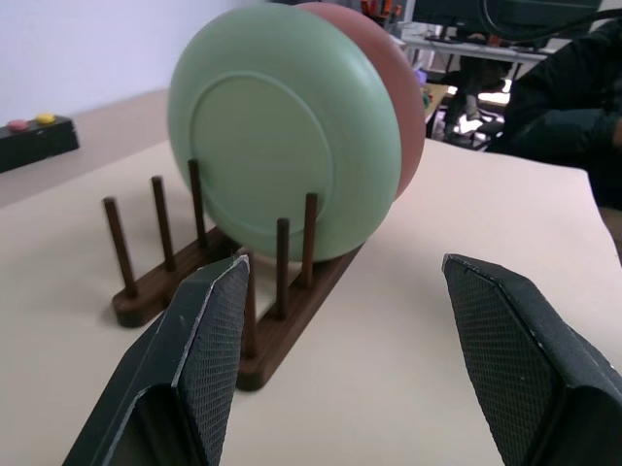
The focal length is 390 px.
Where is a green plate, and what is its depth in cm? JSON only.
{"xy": [282, 112], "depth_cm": 24.4}
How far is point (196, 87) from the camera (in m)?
0.27
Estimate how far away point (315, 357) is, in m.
0.26
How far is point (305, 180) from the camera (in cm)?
26.2
